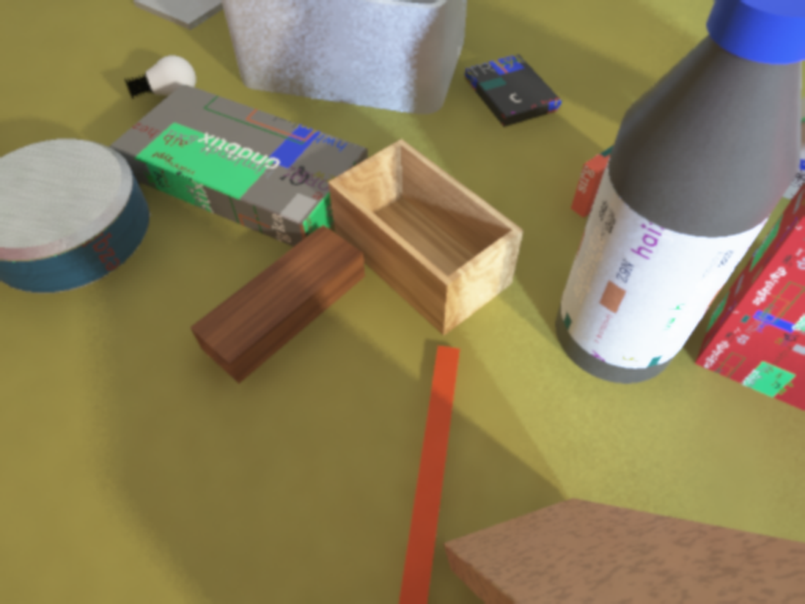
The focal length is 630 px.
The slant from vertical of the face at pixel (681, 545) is 23 deg.
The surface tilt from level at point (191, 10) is 1 deg.
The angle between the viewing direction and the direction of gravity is 35 deg.
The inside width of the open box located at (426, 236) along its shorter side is 4 centimetres.
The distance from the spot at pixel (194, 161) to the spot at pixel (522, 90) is 21 centimetres.
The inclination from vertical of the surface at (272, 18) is 0 deg.
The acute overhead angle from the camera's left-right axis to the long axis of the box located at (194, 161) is 28 deg.
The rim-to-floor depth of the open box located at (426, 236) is 4 centimetres.
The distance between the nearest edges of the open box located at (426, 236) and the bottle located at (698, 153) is 3 centimetres.
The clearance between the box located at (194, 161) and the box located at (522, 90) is 9 centimetres.
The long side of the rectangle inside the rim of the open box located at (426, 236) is 8 centimetres.
